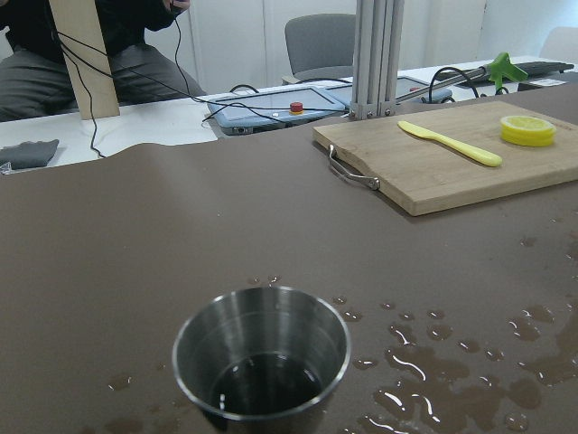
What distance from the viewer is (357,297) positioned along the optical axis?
30.1cm

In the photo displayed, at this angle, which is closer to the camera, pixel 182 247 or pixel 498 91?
pixel 182 247

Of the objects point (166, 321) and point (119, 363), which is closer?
point (119, 363)

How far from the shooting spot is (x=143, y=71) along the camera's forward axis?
129.0 centimetres

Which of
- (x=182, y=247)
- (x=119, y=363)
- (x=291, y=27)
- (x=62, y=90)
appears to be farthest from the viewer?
(x=291, y=27)

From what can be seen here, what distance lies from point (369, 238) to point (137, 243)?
0.203 m

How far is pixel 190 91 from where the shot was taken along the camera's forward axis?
4.128 ft

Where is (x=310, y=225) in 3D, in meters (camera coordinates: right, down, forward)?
(0.019, 0.006, 0.388)

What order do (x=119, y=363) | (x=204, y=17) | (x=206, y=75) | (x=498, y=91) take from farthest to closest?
(x=206, y=75), (x=204, y=17), (x=498, y=91), (x=119, y=363)

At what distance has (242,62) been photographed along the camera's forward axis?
245.2 centimetres

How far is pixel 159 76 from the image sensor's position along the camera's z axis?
128.0 centimetres

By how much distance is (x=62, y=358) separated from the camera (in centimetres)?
25.9

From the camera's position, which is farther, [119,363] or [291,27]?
[291,27]

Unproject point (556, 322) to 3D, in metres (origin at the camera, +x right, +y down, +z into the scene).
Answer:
(0.175, 0.068, 0.275)

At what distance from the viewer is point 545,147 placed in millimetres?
492

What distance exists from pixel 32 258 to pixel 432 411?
32.7 cm

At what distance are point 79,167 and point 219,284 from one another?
30.9 cm

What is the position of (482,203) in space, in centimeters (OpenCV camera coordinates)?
(19.1, -1.5, 41.5)

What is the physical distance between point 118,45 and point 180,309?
50.85 inches

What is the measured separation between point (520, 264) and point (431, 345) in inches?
4.85

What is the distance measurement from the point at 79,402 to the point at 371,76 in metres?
0.546

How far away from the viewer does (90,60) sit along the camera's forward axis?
3.296 ft

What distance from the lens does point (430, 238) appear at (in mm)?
363
